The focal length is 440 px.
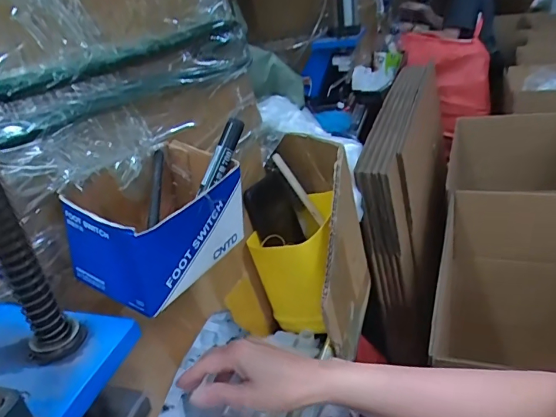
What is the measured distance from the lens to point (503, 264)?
1.16 m

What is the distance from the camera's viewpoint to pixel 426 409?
37.5cm

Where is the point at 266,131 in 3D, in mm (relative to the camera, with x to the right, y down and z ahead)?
(-16, -106, 611)

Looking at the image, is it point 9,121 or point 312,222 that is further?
point 312,222

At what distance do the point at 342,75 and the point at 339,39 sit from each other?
0.11 m

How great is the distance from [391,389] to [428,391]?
0.03 meters

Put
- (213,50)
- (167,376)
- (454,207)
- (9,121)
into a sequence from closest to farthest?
(9,121), (167,376), (213,50), (454,207)

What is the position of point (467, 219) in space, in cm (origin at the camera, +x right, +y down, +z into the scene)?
(47.2, 2.7, 110.2)

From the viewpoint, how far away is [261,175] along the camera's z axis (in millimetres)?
589

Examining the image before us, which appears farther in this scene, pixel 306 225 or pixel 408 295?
pixel 408 295

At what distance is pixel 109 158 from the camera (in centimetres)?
35.6

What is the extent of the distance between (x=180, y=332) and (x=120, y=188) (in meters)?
0.16

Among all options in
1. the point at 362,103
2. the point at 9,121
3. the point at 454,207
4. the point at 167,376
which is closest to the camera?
the point at 9,121

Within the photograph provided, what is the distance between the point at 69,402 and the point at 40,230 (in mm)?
142

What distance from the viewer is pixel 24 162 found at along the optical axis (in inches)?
11.87

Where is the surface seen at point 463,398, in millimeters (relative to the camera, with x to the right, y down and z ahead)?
(157, 161, 374)

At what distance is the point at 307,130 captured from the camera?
1.05 metres

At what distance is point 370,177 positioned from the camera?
0.80m

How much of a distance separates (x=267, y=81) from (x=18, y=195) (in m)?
0.84

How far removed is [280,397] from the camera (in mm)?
383

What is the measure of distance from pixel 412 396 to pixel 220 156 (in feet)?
0.85

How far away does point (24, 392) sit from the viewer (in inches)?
9.61

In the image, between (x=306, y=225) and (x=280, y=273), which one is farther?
(x=306, y=225)
